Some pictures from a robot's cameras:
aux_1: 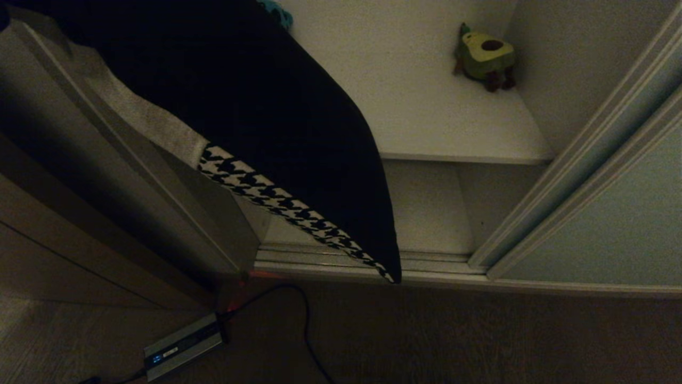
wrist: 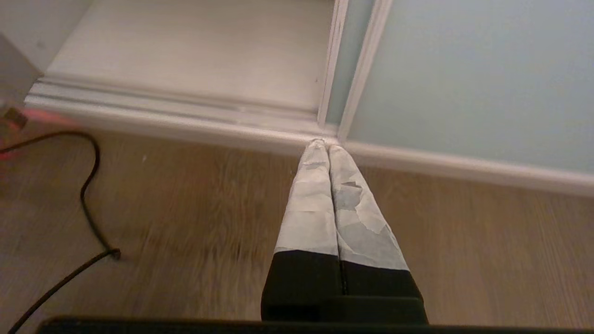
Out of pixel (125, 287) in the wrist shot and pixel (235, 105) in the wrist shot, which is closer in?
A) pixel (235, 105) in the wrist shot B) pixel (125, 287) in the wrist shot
B)
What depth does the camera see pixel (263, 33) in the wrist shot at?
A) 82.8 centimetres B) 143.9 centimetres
A)
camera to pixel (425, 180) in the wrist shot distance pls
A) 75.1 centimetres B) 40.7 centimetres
A)
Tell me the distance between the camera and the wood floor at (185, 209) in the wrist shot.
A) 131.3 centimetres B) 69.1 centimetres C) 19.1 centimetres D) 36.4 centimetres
B)
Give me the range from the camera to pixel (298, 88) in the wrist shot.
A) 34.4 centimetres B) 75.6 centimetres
B)
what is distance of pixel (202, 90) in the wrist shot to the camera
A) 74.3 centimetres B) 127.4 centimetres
A)
